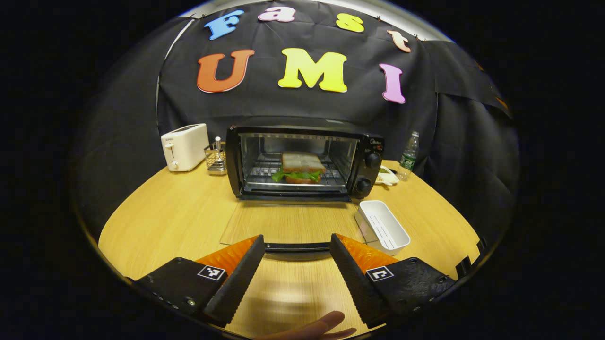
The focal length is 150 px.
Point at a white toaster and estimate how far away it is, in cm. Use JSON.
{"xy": [183, 140], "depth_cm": 36.4}
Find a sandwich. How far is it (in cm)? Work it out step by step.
Location: (301, 169)
Edge pixels: (280, 166), (326, 169)
Apparent span = √((326 − 280)² + (169 − 166)²) = 46 px
True span ≈ 10.1 cm
Distance from the camera = focal length × true span ÷ apparent span = 150 × 10.1 ÷ 46 = 32.9 cm
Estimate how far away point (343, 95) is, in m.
0.613
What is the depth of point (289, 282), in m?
0.167
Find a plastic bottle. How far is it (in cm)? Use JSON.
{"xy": [410, 152], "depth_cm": 42.5}
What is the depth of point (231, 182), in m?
0.298
